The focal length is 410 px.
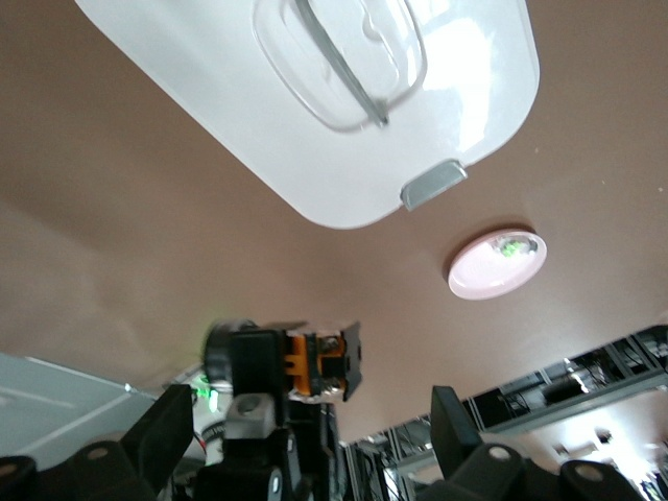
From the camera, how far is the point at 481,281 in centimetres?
78.9

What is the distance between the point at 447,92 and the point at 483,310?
66.5 cm

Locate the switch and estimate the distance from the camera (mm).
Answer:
(314, 363), 221 mm

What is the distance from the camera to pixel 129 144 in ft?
1.513

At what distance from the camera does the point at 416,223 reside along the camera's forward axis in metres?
0.644

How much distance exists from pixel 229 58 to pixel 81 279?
48.6 centimetres

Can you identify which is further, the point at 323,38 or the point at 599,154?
the point at 599,154

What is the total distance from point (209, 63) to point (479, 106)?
212mm

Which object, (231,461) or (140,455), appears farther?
(231,461)

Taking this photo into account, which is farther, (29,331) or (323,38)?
(29,331)

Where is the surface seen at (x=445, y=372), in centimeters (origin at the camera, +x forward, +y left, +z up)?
(109.7, -29.3, -31.8)

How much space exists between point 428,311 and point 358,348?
62.3cm

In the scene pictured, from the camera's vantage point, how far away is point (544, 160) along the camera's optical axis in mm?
591

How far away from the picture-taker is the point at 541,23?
44.3cm

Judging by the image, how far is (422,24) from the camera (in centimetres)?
27.7

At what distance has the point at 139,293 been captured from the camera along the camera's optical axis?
651mm

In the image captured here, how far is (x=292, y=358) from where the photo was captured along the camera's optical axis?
222 millimetres

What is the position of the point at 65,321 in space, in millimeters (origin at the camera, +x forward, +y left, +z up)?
(668, 453, -112)
